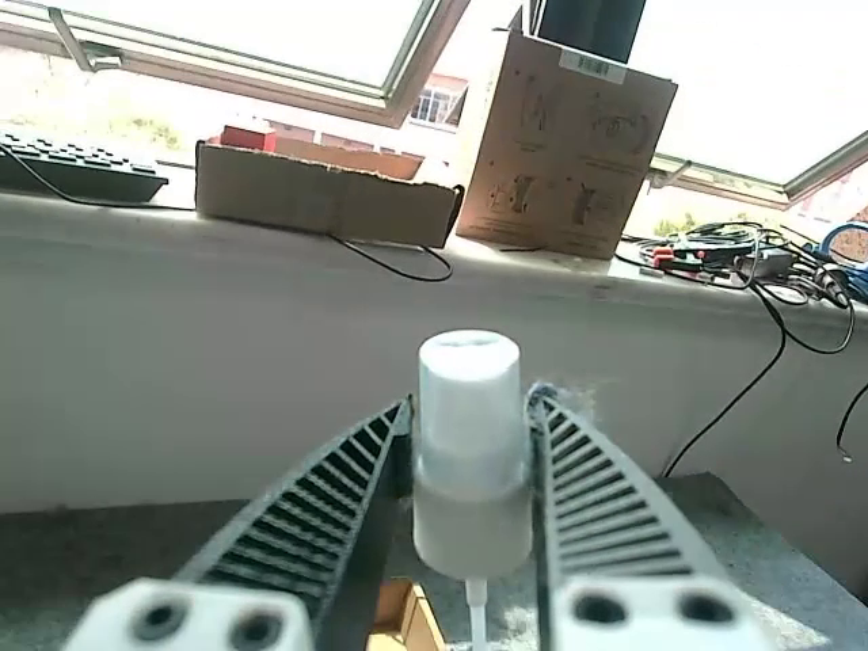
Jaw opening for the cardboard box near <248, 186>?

around 49 mm

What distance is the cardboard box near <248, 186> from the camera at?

around 410 mm

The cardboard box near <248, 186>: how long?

around 178 mm

